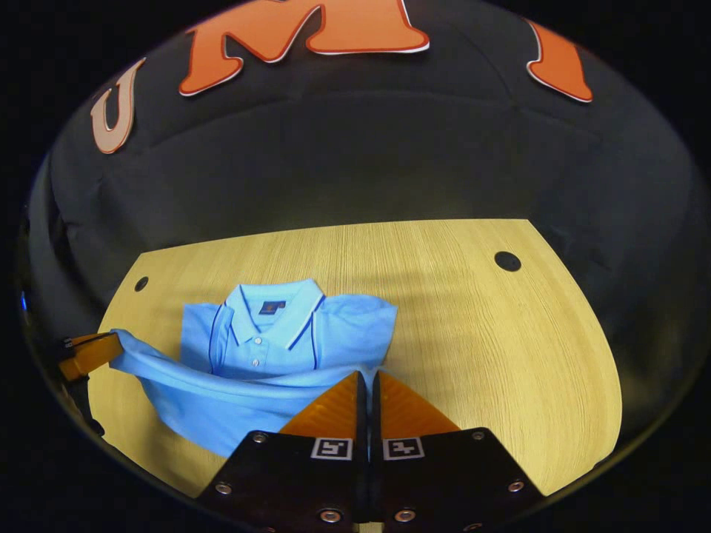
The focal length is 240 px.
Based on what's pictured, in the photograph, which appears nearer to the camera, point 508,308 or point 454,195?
point 508,308

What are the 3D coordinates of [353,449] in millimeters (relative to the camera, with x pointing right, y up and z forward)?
(-1, -72, 59)

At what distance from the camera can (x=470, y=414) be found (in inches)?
7.79

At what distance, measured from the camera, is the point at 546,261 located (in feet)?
1.15

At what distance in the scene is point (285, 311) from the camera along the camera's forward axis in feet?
1.07

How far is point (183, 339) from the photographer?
0.960 feet

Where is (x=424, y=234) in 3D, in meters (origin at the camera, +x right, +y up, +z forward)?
(0.130, 0.070, 0.436)

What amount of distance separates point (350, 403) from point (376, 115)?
1.154 feet

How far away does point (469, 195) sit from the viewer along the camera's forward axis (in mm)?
384

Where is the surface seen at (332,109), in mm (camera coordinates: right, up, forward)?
(-33, 241, 255)

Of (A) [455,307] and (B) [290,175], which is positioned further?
(B) [290,175]

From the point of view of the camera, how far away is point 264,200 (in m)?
0.40

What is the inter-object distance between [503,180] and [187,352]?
617mm

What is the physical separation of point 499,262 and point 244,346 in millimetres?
436

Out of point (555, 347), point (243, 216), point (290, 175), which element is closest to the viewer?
point (555, 347)

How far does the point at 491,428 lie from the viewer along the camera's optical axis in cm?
17.7

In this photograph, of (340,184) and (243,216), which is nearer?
(340,184)

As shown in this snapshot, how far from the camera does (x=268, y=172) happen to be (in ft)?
1.13

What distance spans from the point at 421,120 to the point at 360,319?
325mm

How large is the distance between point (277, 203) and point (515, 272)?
0.45m

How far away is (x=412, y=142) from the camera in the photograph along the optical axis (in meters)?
0.30

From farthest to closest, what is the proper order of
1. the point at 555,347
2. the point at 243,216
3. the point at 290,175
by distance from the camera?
the point at 243,216 > the point at 290,175 > the point at 555,347

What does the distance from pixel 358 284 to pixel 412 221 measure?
20.2 cm
